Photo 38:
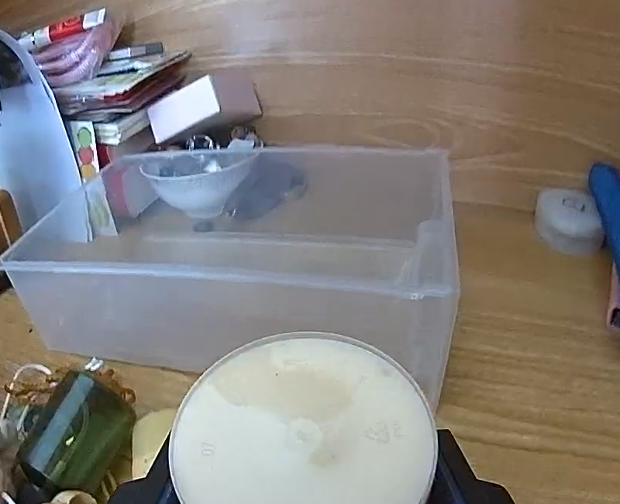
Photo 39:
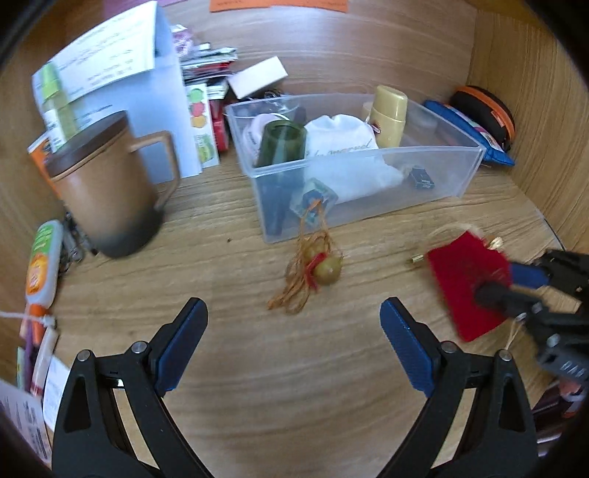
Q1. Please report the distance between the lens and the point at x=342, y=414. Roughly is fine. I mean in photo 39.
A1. 10 cm

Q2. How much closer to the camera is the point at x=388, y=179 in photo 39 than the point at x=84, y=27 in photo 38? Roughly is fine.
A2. 21 cm

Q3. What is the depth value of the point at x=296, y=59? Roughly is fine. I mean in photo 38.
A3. 40 cm

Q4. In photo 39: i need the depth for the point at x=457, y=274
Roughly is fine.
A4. 13 cm

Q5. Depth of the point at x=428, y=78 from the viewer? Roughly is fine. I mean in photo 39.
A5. 31 cm

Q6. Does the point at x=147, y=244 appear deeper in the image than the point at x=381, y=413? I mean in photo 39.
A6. yes

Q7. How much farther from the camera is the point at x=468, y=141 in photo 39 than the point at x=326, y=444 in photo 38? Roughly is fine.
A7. 9 cm

